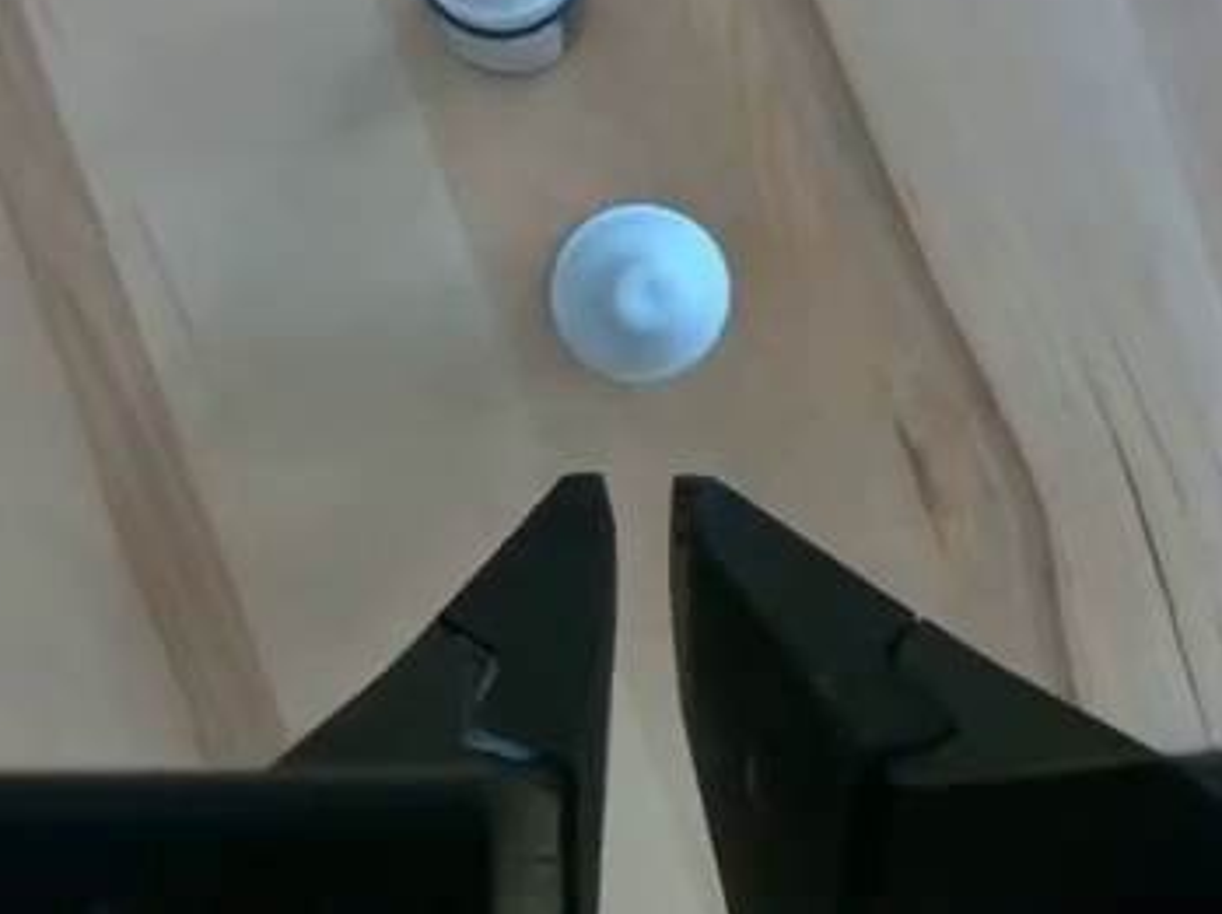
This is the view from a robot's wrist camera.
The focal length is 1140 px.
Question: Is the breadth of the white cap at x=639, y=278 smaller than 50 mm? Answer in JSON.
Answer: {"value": true}

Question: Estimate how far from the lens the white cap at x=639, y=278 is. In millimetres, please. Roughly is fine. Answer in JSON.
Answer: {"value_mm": 136}

